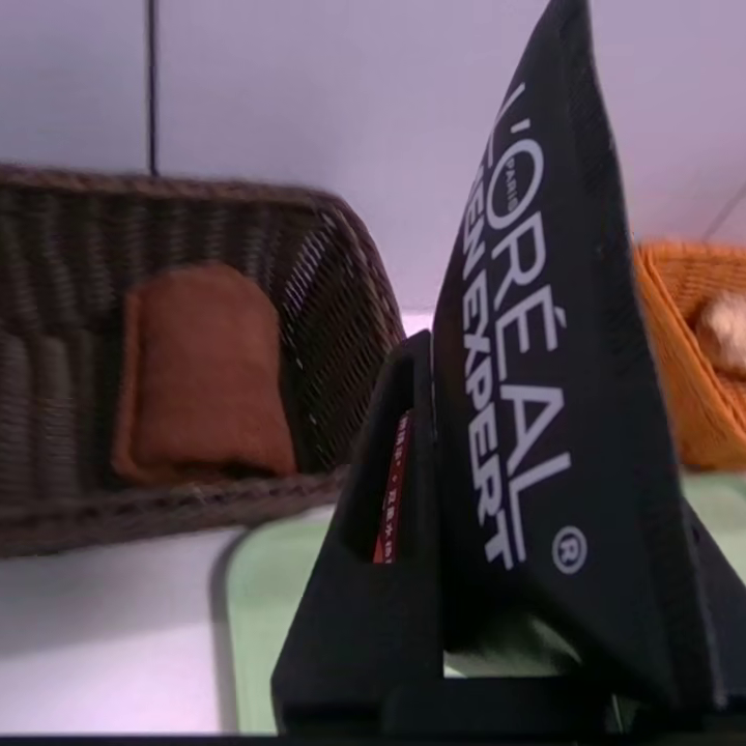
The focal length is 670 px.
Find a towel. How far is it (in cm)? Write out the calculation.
Location: (202, 423)
Opposite edges: (124, 380), (278, 366)
Apparent size = √((278 - 124)² + (380 - 366)²) = 155 px
True size ≈ 7.7 cm
Distance = focal length × true size / apparent size = 670 × 7.7 / 155 = 33.3 cm
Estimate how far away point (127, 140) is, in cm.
34.0
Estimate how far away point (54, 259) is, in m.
0.361
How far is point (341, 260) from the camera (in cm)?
38.8
